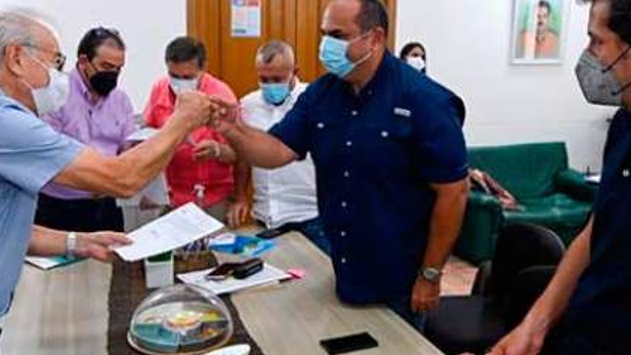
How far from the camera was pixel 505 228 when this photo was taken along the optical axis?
261 cm

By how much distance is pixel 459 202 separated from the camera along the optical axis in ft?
6.26

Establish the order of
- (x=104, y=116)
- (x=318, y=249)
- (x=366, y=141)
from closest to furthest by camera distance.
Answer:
(x=366, y=141) → (x=318, y=249) → (x=104, y=116)

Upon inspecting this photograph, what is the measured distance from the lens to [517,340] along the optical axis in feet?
4.82

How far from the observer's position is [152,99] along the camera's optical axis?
129 inches

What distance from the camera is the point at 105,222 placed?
9.08ft

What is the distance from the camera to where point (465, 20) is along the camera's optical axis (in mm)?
5092

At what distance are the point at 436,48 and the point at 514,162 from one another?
1.13 meters

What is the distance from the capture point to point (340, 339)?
5.33 ft

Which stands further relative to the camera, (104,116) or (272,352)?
(104,116)

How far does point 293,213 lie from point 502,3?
3.34 meters

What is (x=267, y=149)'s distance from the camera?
7.05 ft

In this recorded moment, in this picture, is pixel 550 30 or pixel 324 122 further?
pixel 550 30

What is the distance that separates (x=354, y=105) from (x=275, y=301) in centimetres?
64

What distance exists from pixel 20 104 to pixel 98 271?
0.78 m

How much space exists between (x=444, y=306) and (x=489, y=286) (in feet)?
0.74

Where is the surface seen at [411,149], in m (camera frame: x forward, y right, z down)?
(1.89, 0.29, -0.09)

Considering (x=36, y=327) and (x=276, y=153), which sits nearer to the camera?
(x=36, y=327)

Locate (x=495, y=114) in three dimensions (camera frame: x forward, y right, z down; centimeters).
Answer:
(538, 152, -53)

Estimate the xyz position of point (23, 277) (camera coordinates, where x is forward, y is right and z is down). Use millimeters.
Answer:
(2049, -942, 323)

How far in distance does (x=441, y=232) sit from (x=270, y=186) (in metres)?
1.03

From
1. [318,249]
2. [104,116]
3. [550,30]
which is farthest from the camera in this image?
[550,30]

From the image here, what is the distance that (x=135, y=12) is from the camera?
13.7ft
